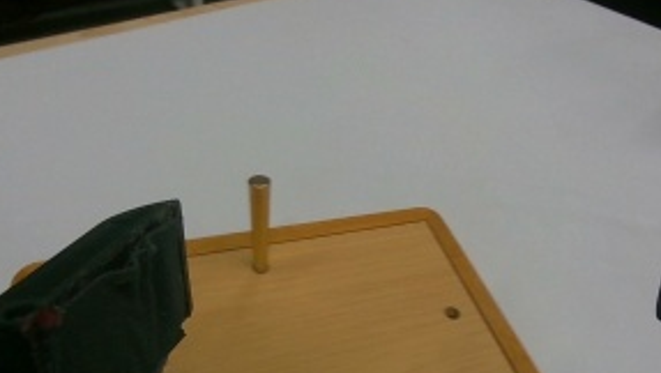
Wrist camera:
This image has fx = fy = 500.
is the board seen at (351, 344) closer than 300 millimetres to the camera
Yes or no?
yes

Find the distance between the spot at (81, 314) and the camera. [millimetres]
about 63 millimetres

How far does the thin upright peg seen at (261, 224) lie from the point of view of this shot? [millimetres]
about 184 millimetres

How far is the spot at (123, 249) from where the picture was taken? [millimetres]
about 73 millimetres

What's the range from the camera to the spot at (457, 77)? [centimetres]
about 38.5 centimetres

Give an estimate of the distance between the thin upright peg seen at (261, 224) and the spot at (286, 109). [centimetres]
about 15.6 centimetres

